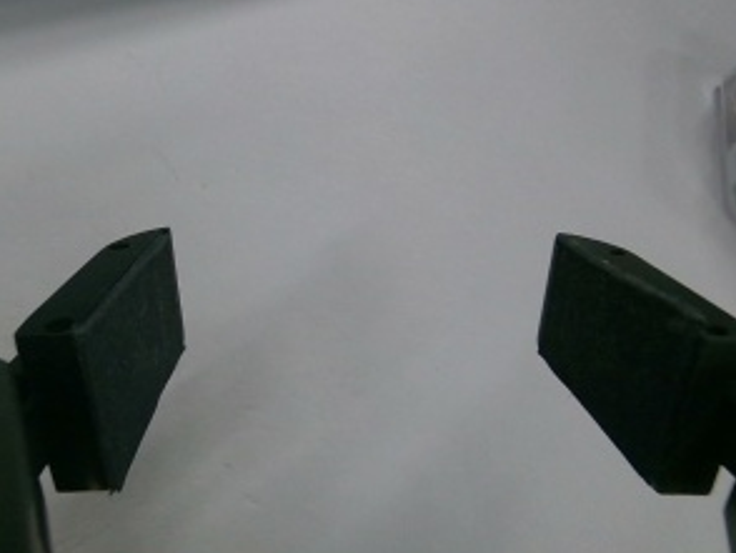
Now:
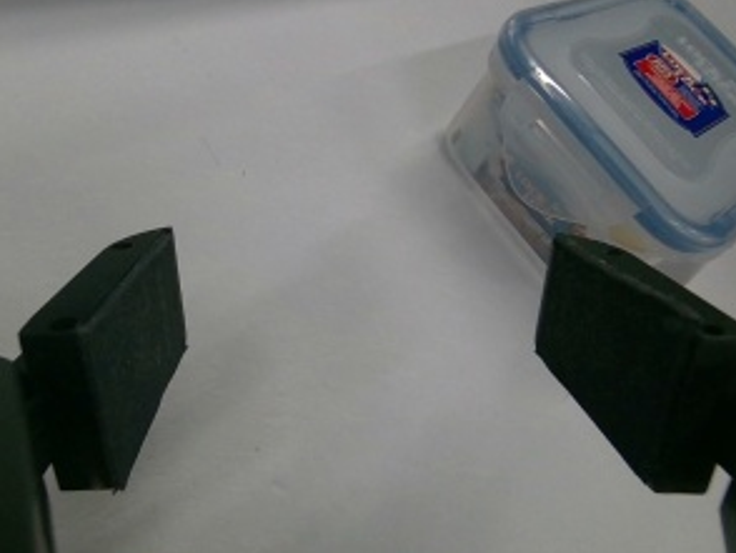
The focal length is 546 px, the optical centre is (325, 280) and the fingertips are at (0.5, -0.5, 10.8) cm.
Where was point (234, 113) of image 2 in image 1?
[197, 126]
